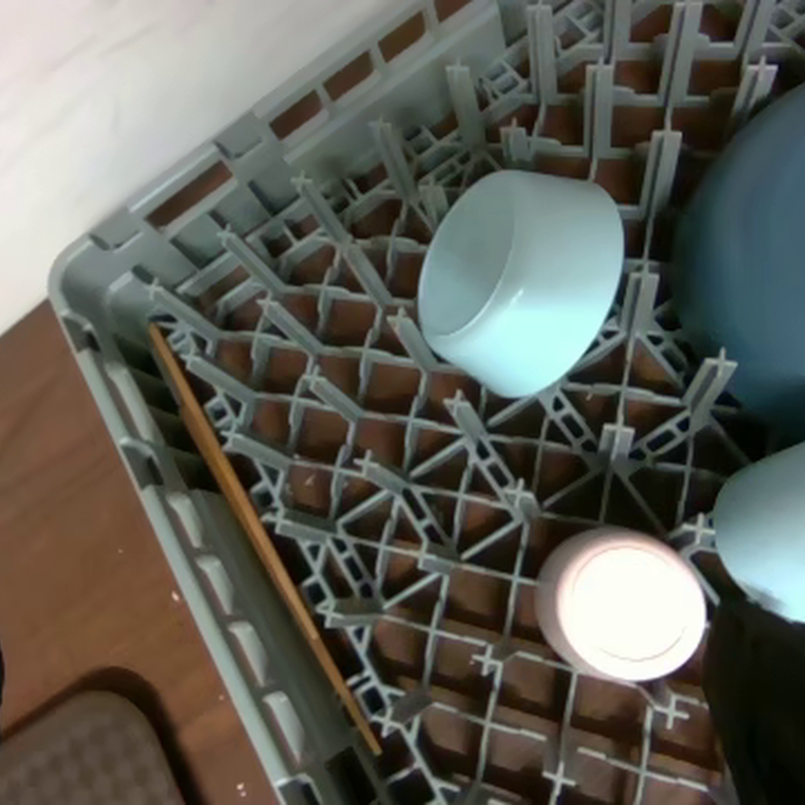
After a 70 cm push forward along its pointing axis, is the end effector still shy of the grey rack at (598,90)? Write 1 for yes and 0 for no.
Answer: 0
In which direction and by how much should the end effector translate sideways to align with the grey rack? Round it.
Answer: Right 14 cm.
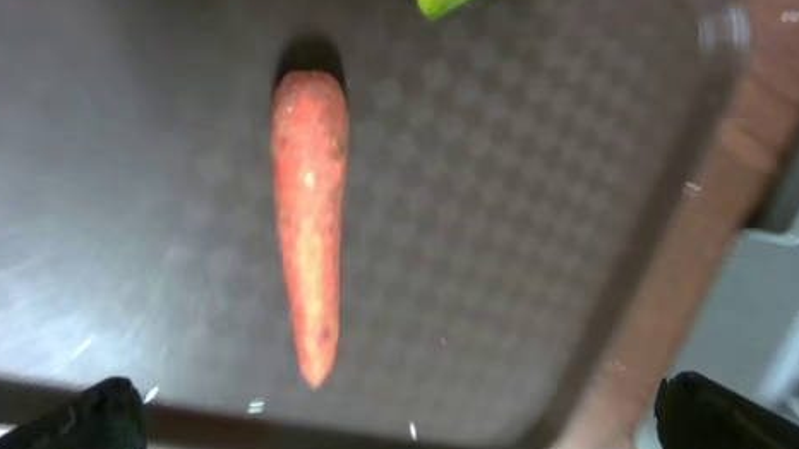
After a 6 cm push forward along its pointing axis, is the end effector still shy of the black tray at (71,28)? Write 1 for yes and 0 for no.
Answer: 1
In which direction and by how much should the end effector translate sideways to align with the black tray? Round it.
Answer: Left 11 cm.
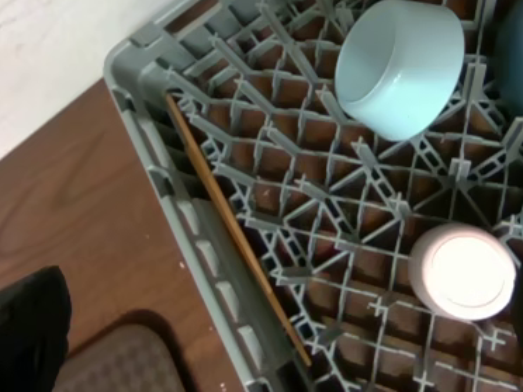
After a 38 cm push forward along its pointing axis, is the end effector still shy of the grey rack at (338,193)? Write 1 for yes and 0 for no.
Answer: 0
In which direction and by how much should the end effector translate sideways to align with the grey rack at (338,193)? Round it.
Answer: Right 5 cm.
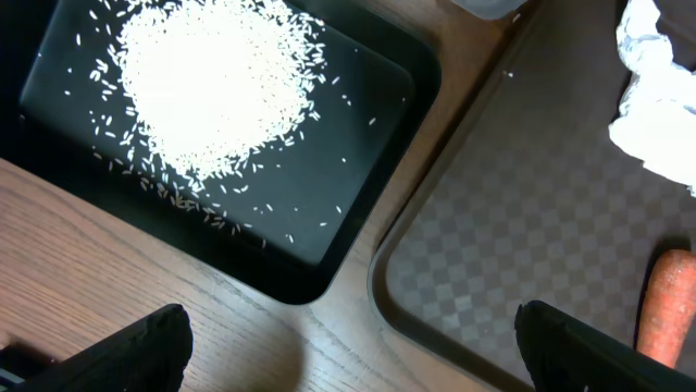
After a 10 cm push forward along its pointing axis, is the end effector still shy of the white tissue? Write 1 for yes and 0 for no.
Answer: 1
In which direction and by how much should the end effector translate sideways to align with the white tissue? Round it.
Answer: Right 21 cm.
